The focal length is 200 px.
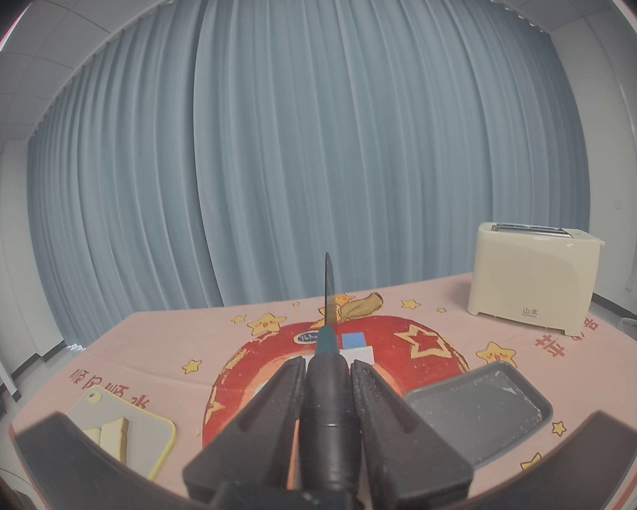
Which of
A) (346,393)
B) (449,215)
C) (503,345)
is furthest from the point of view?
(449,215)

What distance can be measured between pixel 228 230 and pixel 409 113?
1.06 metres

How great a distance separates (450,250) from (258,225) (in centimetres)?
100.6

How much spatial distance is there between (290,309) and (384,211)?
2.220 feet

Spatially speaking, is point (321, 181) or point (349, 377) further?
point (321, 181)

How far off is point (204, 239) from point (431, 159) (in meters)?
1.22

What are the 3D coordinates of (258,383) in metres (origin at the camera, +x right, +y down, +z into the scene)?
(-0.087, 0.180, 0.240)

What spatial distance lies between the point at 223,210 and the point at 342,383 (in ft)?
3.33

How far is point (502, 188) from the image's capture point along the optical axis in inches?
31.84

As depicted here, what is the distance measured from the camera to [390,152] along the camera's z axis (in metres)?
0.82

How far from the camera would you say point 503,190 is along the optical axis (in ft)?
2.65

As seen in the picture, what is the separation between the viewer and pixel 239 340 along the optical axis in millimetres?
348

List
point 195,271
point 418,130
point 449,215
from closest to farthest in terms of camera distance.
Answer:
point 418,130
point 449,215
point 195,271

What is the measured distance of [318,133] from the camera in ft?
2.68

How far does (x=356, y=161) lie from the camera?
84.1 cm

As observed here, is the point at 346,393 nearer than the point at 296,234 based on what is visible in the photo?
Yes

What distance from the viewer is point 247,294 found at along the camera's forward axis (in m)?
1.02

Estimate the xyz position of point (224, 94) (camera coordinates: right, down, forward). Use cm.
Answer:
(-48.0, -80.6, 77.0)

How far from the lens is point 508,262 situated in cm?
23.3

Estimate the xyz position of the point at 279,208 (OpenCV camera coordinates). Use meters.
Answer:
(-0.188, -0.222, 0.922)

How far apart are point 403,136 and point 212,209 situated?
0.98m

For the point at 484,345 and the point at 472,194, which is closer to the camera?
the point at 484,345

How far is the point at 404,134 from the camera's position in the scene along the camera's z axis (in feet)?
2.59
